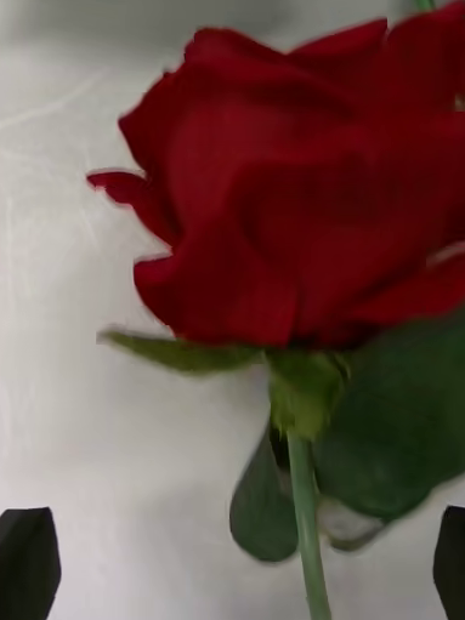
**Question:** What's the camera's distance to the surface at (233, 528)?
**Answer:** 147 mm

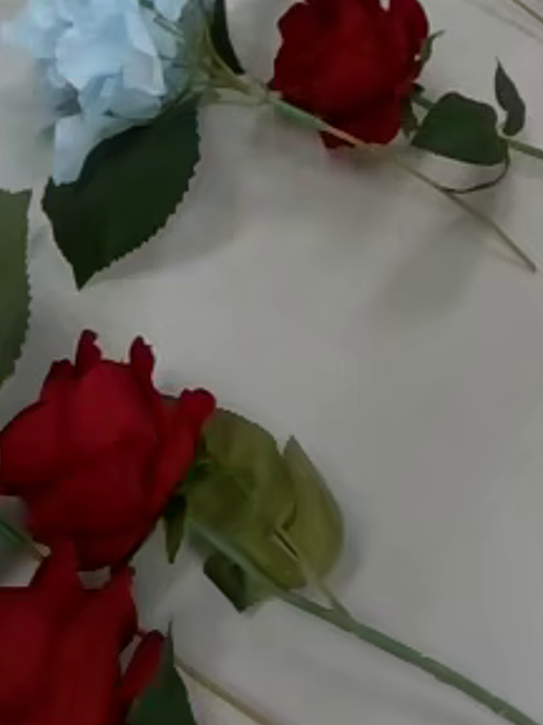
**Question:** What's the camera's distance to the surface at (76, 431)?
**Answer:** 355 mm

